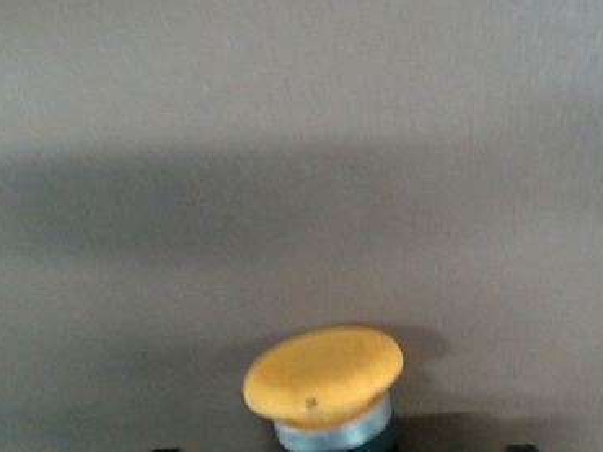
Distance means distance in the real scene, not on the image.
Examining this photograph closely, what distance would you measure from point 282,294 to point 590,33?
3.95 inches

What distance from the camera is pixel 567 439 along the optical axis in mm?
158

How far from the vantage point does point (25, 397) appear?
0.635 ft

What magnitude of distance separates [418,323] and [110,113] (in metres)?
0.096

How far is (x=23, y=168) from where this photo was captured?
0.179 m

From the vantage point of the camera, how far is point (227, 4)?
158 mm

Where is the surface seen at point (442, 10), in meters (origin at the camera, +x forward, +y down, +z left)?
(0.147, -0.051, -0.034)

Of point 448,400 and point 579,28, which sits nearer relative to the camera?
point 579,28

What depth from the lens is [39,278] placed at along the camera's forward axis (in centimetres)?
18.5

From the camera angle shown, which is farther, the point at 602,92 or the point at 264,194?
the point at 264,194

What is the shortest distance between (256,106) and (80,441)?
0.110 metres

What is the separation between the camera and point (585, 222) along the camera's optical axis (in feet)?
0.483

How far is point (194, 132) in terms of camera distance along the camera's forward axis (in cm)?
16.6

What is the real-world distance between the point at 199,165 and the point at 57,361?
0.072m

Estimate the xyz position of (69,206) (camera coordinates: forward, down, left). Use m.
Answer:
(0.178, -0.005, 0.061)

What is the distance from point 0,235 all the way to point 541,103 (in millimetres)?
148

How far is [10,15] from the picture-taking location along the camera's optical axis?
17.1 centimetres

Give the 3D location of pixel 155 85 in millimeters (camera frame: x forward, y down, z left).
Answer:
(166, -35, 36)

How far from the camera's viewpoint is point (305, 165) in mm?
162

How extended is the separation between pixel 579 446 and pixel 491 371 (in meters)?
0.031

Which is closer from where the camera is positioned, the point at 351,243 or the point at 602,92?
the point at 602,92
